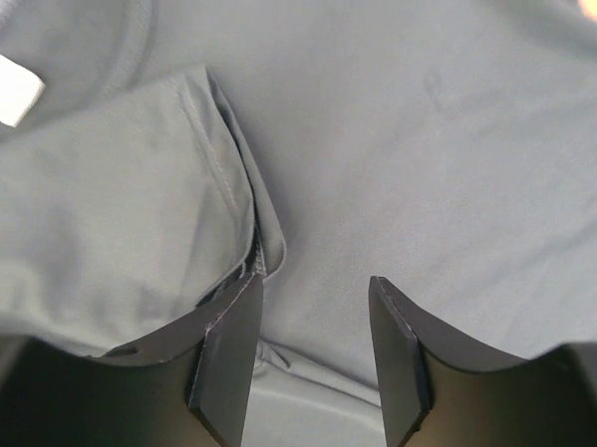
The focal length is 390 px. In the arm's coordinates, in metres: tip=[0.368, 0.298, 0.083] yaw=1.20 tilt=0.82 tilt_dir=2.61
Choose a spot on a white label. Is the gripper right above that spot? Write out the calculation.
White label: at (21, 87)
Where the gripper would land: (295, 263)
Error right in the image ~ -0.126 m
Error up in the image ~ 0.083 m
Image right, in the arm's axes = (cos(yaw), sin(yaw)) = (cos(1.20), sin(1.20)) = (0.362, 0.932)
Image up, in the arm's axes = (-sin(yaw), cos(yaw)) = (-0.932, 0.362)
Move = error right * image right + error up * image up = -0.126 * (0.362, 0.932) + 0.083 * (-0.932, 0.362) = (-0.123, -0.087) m
New position = tip + move = (0.368, 0.298) + (-0.123, -0.087) = (0.245, 0.211) m
Length of the move = sqrt((-0.123)**2 + (-0.087)**2) = 0.151 m
Lined up (within 0.02 m)? 0.151 >= 0.02, so no
